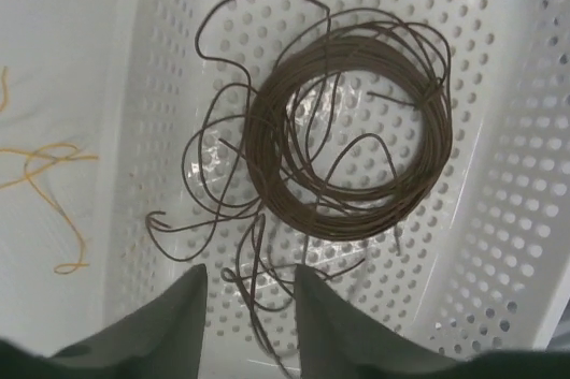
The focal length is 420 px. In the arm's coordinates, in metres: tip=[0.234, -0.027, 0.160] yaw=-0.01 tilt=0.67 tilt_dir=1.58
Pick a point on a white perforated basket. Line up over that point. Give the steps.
White perforated basket: pixel (482, 278)
Going straight down, the gripper lands at: (252, 209)
Gap right in the picture ≈ 0.145 m
Gap up in the picture ≈ -0.042 m
Picture right, in the arm's axes = (cos(yaw), sin(yaw)) = (cos(-0.01), sin(-0.01)) = (1.000, -0.010)
Picture up, in the arm's axes = (-sin(yaw), cos(yaw)) = (0.010, 1.000)
Move = gap right × picture right + gap up × picture up = 0.145 × (1.000, -0.010) + (-0.042) × (0.010, 1.000) = (0.145, -0.043) m
Target = tip + move = (0.234, -0.027) + (0.145, -0.043) = (0.379, -0.070) m
Distance to move = √(0.145² + (-0.043)²) = 0.151 m
Lined up already (within 0.02 m)? 0.151 ≥ 0.02, so no
